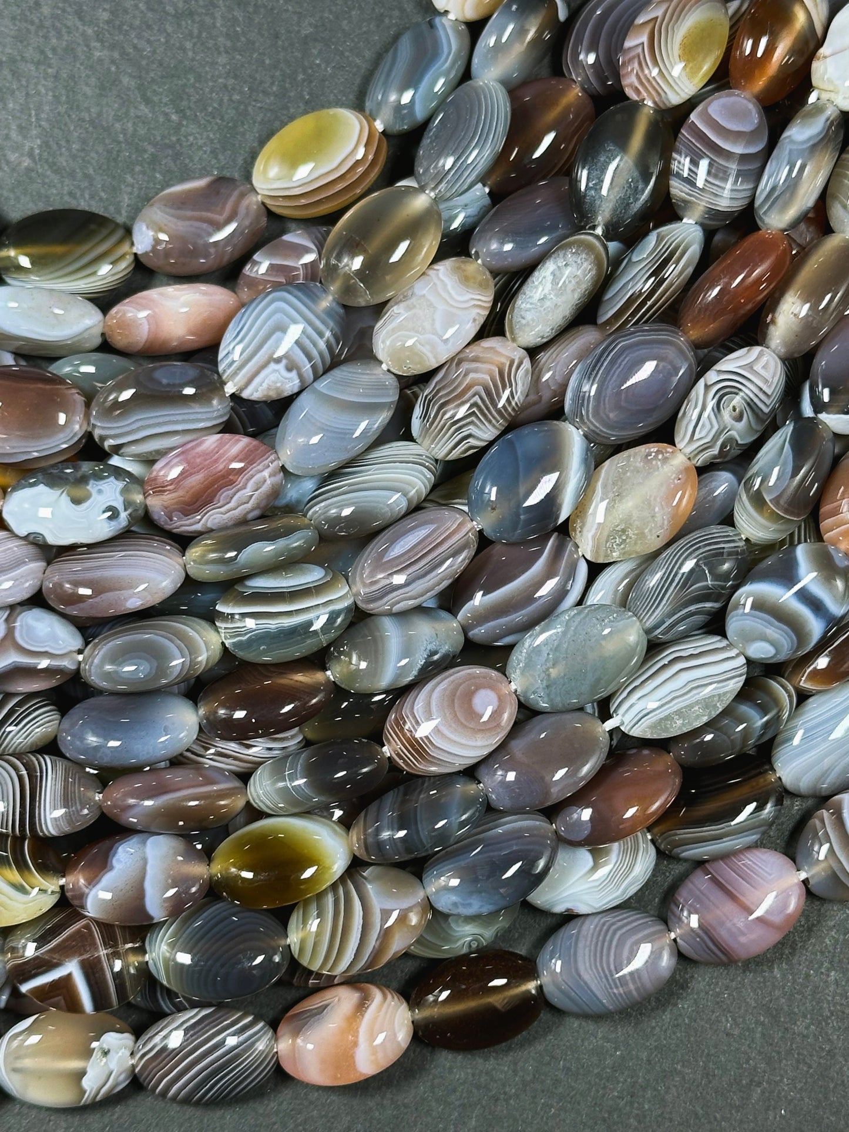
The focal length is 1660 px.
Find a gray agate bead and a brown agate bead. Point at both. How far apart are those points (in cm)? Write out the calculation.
Gray agate bead: pixel (606, 962), depth: about 21.4 cm
Brown agate bead: pixel (171, 318), depth: about 20.3 cm
Difference across the image: about 9.8 cm
Depth difference = 21.4 - 20.3 = 1.1 cm
Distance = sqrt(difference across the image^2 + depth difference^2) = sqrt(9.8^2 + 1.1^2) = 9.9 cm
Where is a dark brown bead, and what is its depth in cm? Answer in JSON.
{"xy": [477, 1001], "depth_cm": 21.2}
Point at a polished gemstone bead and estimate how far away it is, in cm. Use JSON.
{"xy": [136, 877], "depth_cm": 20.3}
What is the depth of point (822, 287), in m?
0.204
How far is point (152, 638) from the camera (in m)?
0.202
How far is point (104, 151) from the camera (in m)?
0.203
